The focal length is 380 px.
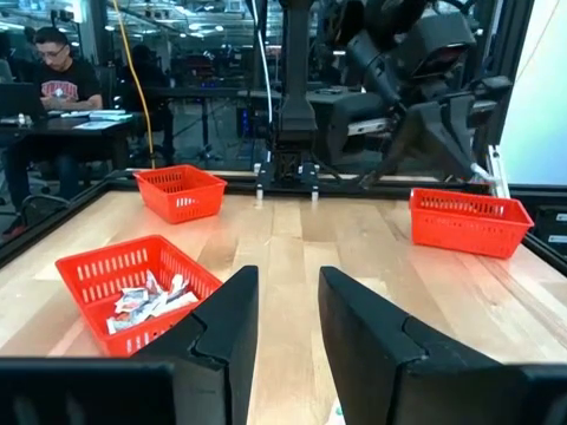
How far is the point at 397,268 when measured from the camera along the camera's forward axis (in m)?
0.507

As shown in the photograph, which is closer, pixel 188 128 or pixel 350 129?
pixel 350 129

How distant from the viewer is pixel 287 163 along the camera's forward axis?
754mm

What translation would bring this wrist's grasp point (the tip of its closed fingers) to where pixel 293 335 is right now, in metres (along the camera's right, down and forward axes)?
(0.007, 0.099, 0.260)

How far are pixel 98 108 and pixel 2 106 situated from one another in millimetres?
524

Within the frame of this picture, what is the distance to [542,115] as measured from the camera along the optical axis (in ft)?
2.498

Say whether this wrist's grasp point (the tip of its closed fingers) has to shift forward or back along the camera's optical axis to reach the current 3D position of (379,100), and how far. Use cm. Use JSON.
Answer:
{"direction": "forward", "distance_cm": 26.9}

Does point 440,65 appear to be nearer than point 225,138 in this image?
Yes

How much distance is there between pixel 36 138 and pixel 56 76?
442 millimetres

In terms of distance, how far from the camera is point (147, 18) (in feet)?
10.388

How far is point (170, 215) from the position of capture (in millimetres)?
605

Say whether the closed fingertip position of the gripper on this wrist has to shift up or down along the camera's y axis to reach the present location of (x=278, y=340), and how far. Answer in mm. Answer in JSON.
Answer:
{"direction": "down", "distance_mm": 102}

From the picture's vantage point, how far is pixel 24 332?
348mm

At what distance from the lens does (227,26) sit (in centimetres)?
321.7

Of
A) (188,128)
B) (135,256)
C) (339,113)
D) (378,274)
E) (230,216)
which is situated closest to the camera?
(339,113)

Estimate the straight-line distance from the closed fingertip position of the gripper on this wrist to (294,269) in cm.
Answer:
38.7

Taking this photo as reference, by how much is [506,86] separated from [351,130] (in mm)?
171

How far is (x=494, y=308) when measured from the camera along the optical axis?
0.436m

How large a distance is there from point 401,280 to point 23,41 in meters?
4.095

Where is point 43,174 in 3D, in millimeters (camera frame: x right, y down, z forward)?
(-1583, -253, 2399)

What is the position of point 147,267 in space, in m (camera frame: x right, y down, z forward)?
(-0.157, 0.063, 0.428)

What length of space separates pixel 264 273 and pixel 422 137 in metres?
0.239

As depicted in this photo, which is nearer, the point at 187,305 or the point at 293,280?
the point at 187,305

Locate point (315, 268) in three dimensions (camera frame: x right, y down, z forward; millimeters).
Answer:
(41, 73, 499)

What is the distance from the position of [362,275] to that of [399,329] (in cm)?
42.7

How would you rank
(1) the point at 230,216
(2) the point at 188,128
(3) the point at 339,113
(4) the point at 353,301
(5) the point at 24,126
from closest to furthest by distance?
(4) the point at 353,301, (3) the point at 339,113, (1) the point at 230,216, (5) the point at 24,126, (2) the point at 188,128

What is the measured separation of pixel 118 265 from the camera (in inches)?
16.09
